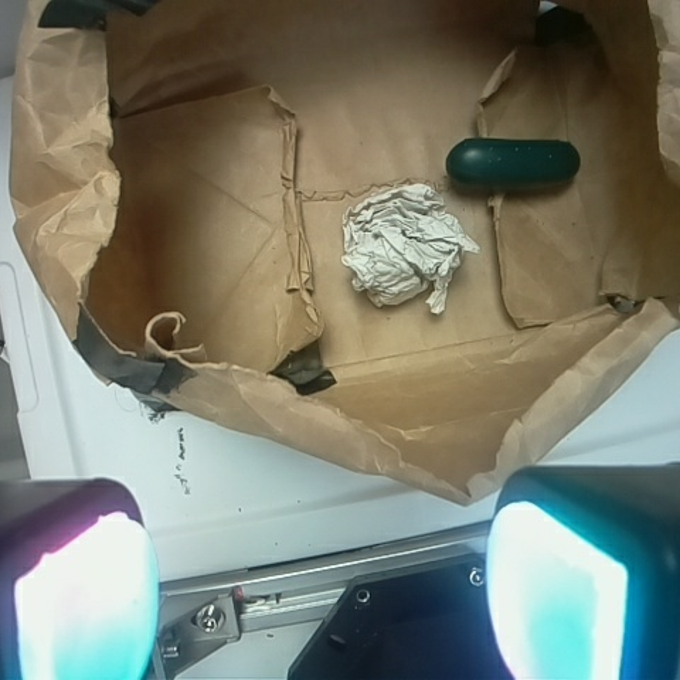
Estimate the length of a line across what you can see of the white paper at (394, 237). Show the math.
Actual size: about 6.4 cm
Edge pixels: (365, 199), (444, 303)
Size in the image = sqrt((444 - 365)^2 + (303 - 199)^2) = 131 px
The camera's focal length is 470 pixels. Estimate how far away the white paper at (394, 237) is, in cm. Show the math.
Distance from the camera = focal length * actual size / size in the image = 470 * 6.4 / 131 = 23.0 cm
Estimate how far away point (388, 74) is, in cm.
24.6
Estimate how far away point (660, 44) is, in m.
0.148
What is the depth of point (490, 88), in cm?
22.5
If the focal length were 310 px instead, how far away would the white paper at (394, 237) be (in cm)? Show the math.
Distance from the camera = focal length * actual size / size in the image = 310 * 6.4 / 131 = 15.1 cm
